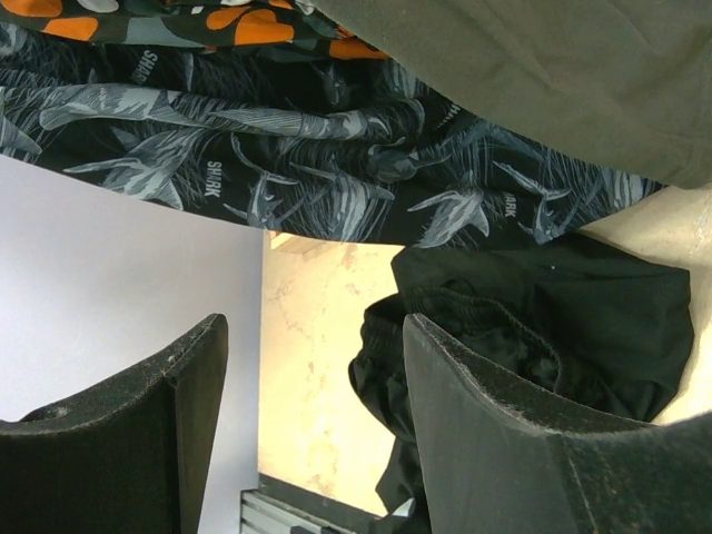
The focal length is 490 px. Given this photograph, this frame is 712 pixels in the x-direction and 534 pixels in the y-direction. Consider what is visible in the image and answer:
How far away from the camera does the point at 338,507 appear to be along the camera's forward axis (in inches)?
23.02

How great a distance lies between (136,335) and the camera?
0.760m

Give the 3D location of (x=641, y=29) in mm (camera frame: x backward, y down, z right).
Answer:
(-245, -115, 138)

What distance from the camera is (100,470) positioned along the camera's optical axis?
2.36 inches

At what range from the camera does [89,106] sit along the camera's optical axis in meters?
0.225

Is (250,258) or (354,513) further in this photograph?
(250,258)

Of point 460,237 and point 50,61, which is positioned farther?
point 460,237

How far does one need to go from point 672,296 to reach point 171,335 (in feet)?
2.331

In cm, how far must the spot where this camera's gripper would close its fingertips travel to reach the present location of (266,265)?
72.2

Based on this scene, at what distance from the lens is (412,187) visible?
0.322m

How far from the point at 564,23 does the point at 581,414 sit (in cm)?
20.1

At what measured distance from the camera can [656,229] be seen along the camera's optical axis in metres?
0.329

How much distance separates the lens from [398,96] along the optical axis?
303mm

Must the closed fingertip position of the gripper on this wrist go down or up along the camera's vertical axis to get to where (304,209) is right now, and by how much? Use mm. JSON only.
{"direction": "up", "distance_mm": 52}

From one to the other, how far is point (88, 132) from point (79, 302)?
0.575 meters

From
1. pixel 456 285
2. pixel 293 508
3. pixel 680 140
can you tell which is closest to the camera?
pixel 680 140

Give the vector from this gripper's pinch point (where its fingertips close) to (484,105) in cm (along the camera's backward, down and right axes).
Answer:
(-8.0, -9.2, 7.2)

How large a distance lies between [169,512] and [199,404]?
26 mm

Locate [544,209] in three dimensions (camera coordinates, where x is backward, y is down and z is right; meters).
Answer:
(-0.351, -0.040, 0.132)

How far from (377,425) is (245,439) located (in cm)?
37.5

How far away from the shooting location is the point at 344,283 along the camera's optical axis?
2.083 feet

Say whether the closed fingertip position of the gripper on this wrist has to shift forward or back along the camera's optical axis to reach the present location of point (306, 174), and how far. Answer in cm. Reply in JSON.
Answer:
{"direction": "forward", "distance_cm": 14.5}

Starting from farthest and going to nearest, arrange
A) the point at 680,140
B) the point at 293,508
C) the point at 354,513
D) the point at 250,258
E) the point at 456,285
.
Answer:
the point at 250,258
the point at 293,508
the point at 354,513
the point at 456,285
the point at 680,140

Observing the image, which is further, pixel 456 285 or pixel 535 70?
pixel 456 285

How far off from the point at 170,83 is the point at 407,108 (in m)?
0.136

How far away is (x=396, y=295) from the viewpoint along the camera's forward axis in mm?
482

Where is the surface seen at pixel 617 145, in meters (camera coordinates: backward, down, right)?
(-0.272, -0.066, 0.141)
